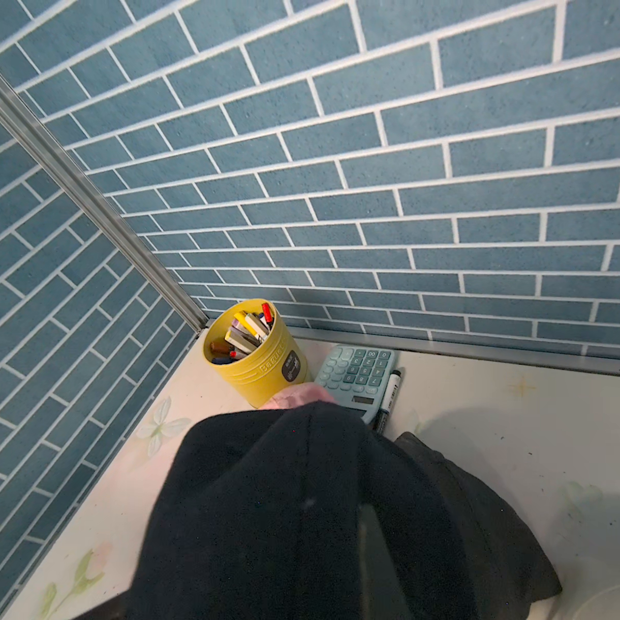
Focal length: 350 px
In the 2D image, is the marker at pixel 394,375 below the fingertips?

No.

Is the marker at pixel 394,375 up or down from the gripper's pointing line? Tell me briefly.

You'd move down.

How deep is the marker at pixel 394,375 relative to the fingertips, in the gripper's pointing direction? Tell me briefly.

38.1 centimetres in the pointing direction.

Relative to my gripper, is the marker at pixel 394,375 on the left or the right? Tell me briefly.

Right!

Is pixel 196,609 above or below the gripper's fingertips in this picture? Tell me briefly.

Pixel 196,609 appears below the gripper's fingertips in the picture.

